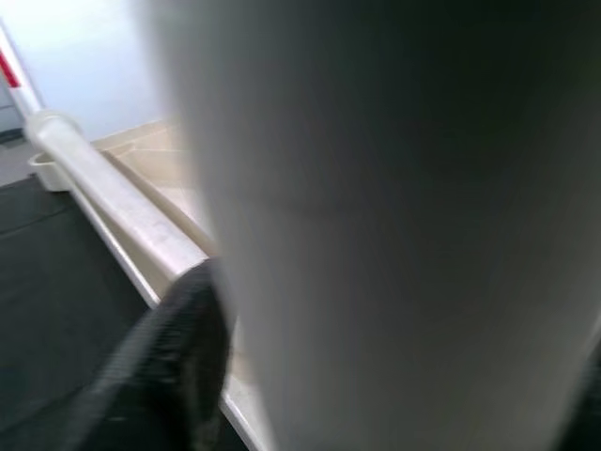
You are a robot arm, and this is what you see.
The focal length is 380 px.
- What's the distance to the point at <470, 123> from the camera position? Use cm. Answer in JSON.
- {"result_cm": 5.1}
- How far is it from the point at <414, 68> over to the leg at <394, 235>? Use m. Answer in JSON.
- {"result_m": 0.024}
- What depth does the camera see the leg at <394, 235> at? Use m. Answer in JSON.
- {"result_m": 0.059}
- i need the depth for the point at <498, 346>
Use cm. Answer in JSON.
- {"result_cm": 6.9}
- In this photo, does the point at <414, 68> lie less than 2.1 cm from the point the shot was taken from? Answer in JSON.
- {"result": false}
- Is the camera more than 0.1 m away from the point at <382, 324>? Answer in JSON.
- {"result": false}
